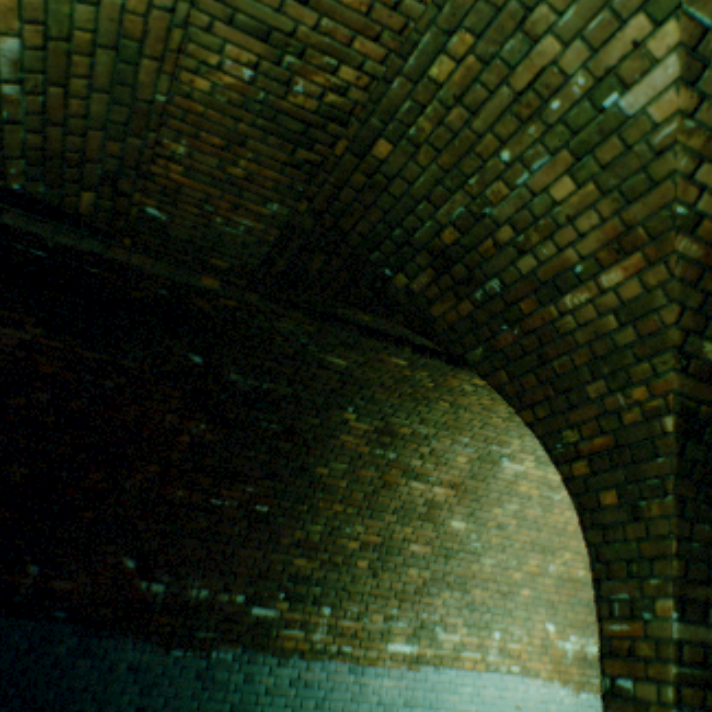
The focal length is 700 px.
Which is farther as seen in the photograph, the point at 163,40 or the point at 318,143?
the point at 318,143

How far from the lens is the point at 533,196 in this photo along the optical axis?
10.8ft

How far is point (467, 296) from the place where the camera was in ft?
13.2

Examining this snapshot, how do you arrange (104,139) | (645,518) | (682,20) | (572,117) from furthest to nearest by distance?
(104,139) → (645,518) → (572,117) → (682,20)

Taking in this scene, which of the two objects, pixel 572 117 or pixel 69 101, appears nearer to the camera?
pixel 572 117

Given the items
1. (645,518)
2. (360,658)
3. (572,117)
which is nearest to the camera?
(572,117)

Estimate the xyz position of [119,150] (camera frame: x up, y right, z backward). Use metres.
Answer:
(1.09, -1.24, -4.05)

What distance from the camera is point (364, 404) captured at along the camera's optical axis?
6901 mm

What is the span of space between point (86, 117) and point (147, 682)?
204 inches

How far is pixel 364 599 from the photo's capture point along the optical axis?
760 centimetres

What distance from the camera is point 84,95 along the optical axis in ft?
11.8

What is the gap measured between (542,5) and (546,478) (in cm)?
605

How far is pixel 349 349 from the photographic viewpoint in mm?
5837

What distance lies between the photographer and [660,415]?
3156 mm

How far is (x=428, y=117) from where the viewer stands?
3.32m

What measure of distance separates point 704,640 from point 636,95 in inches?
96.0

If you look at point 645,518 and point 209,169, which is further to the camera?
point 209,169

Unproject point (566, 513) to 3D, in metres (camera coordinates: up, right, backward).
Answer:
(-1.94, 2.59, -8.17)

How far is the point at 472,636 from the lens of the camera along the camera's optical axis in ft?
26.1

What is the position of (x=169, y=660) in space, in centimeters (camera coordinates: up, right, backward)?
(-294, -173, -679)

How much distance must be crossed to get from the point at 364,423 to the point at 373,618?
227cm

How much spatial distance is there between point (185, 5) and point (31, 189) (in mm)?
1726

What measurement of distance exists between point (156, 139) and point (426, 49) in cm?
164
